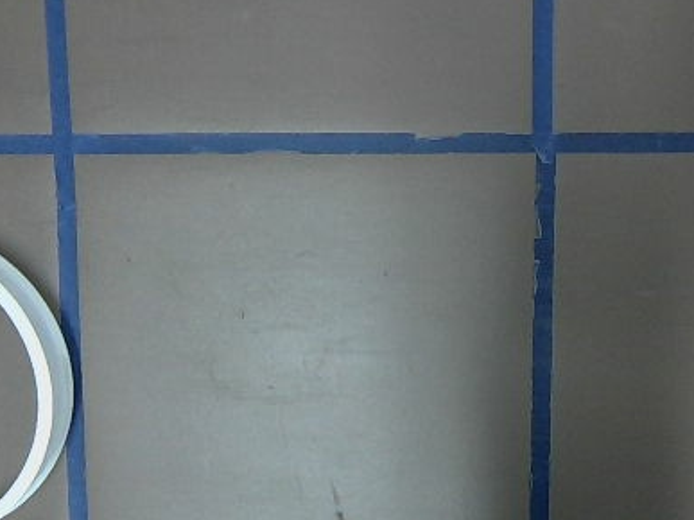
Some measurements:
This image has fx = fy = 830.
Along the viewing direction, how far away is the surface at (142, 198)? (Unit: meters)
0.431 m
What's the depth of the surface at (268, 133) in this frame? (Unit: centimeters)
42.0 cm
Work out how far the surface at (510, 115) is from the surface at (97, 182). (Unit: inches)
8.2 in
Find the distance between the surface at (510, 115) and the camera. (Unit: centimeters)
40.4 cm
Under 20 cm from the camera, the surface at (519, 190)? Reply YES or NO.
NO
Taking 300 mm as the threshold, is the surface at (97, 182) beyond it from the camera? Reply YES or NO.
YES
